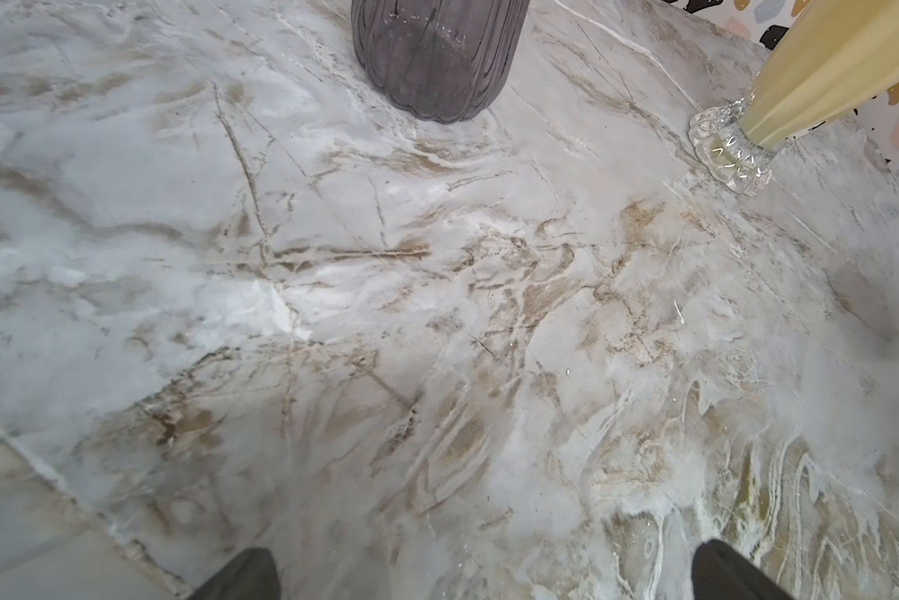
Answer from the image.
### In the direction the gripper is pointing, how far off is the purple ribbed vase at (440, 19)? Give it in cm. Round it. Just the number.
21

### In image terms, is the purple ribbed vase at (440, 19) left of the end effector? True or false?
True

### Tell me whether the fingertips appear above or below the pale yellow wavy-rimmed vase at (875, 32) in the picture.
Below

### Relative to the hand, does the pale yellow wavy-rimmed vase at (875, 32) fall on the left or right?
right

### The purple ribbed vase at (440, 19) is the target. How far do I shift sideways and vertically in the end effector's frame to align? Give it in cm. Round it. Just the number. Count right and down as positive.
(-2, -12)

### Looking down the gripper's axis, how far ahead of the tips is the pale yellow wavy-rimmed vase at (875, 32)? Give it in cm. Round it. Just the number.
26

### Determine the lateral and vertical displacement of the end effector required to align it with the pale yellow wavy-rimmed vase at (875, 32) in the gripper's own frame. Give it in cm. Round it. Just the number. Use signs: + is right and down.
(25, -12)

